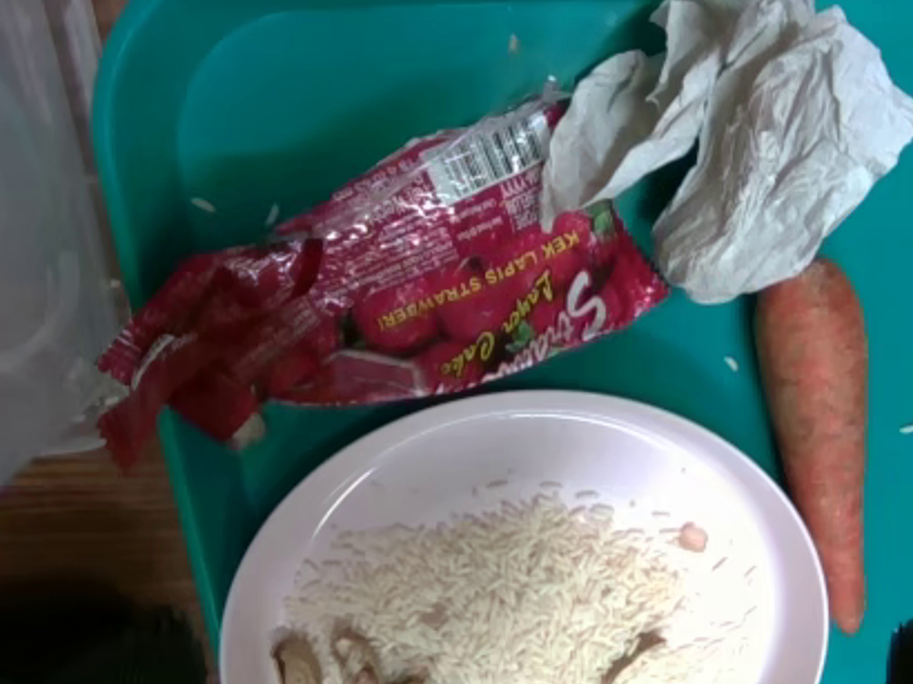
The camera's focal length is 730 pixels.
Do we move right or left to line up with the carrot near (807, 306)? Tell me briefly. Right, judging by the image.
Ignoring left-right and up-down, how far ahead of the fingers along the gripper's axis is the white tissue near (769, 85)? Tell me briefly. 7.9 centimeters.
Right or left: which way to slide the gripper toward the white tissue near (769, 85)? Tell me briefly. Confirmed: right.
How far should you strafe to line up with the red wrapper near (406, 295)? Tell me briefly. It's 3.4 centimeters to the left.
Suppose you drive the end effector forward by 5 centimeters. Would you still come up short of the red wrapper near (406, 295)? Yes.
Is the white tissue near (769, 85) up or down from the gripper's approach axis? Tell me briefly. Move up.
